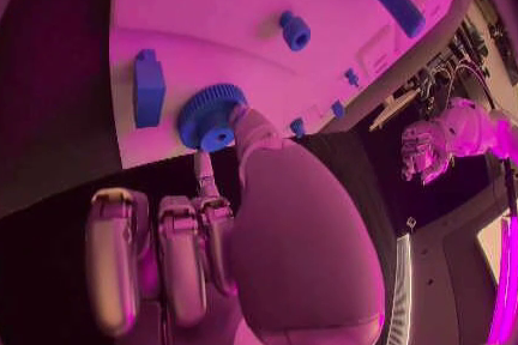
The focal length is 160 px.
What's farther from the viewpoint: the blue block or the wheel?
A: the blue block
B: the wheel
B
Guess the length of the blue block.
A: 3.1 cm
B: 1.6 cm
A
